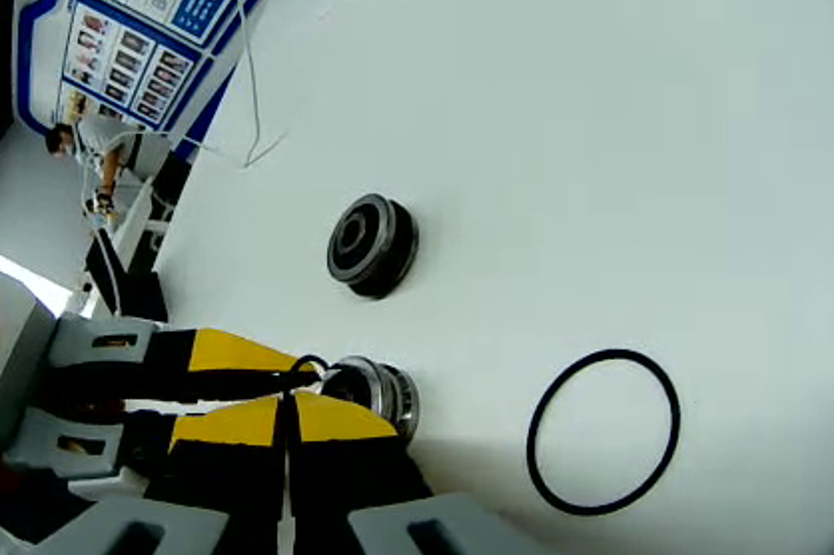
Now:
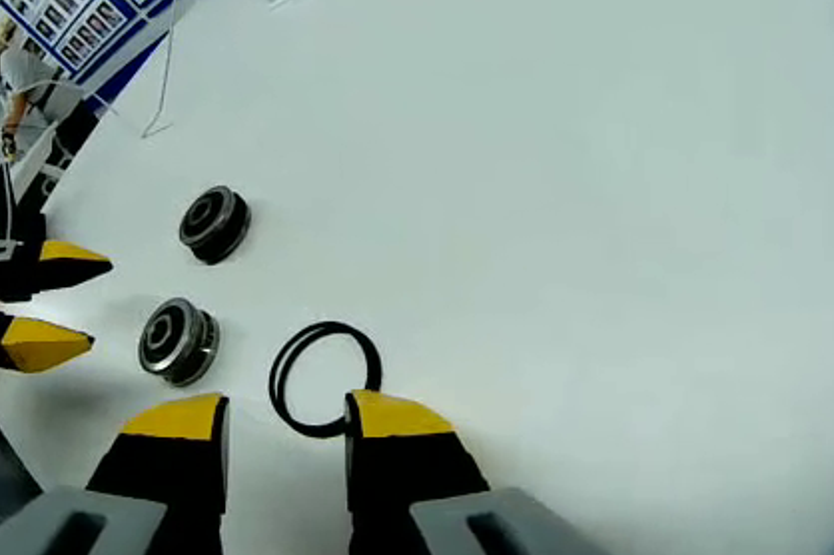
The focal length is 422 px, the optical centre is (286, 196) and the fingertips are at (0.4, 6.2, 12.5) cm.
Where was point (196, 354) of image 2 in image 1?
[398, 427]
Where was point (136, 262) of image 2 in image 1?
[284, 316]
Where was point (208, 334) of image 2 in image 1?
[403, 394]
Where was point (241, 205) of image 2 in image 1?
[402, 214]
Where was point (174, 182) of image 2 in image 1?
[304, 205]
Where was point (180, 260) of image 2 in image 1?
[338, 301]
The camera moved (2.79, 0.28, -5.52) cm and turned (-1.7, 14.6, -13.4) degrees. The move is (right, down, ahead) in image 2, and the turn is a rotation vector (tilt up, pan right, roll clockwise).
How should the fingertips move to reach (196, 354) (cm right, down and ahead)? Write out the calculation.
Same point in image 1: (398, 427)
Lens distortion: too large to triangulate
Depth ~ 18.3 cm
Right of the camera ~ -4.2 cm
Down from the camera ~ 7.3 cm
From the fingertips = (right, down, depth) - fingertips = (-4.2, 7.3, 18.3) - (0.4, 6.2, 12.5) = (-4.6, 1.1, 5.8) cm
Between the fingers? no
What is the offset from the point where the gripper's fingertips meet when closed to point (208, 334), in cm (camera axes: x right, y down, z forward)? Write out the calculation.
Same point in image 1: (403, 394)
Lens distortion: too large to triangulate
Depth ~ 19.1 cm
Right of the camera ~ -3.7 cm
Down from the camera ~ 6.6 cm
From the fingertips = (right, down, depth) - fingertips = (-3.7, 6.6, 19.1) - (0.4, 6.2, 12.5) = (-4.1, 0.4, 6.6) cm
Between the fingers? no
